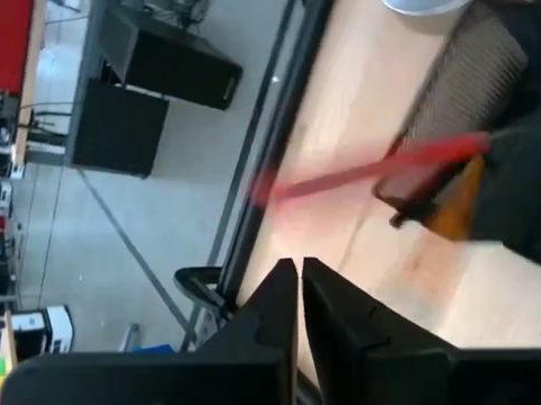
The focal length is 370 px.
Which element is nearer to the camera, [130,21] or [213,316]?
[213,316]

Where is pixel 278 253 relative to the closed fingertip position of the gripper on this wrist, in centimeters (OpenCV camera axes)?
(0.1, 3.3, 27.1)

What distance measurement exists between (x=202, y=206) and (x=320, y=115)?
1765 millimetres

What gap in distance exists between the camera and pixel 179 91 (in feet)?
5.861

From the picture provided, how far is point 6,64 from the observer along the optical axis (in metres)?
1.617

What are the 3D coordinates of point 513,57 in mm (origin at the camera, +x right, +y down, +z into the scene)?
(141, -84, 215)

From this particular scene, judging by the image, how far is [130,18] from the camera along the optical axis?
63.67 inches

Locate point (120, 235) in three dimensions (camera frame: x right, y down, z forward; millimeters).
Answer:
(-1214, 269, 2898)

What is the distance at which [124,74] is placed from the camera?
1585 millimetres

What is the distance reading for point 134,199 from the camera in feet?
9.034

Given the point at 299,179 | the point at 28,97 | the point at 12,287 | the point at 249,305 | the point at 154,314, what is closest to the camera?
the point at 249,305

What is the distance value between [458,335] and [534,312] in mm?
49

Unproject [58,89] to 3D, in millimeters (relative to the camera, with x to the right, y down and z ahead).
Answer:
(-1749, -931, 2940)

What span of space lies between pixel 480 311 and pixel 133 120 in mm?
2348

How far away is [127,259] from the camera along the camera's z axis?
2747mm

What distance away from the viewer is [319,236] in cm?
34.4

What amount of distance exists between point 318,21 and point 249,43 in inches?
65.75

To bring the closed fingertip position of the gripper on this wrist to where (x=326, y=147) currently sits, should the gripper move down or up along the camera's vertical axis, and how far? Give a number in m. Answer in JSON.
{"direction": "up", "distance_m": 0.072}

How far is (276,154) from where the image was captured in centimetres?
38.5

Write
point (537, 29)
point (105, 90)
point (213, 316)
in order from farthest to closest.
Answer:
point (105, 90) > point (213, 316) > point (537, 29)

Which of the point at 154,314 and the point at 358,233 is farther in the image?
the point at 154,314

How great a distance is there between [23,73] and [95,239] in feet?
6.483

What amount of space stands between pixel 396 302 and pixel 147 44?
5.313ft

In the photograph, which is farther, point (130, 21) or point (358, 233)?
point (130, 21)

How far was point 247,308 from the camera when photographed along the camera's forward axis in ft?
0.240

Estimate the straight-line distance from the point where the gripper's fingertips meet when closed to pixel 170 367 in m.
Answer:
0.077

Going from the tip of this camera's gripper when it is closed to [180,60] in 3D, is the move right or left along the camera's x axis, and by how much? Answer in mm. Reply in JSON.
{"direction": "left", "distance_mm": 427}
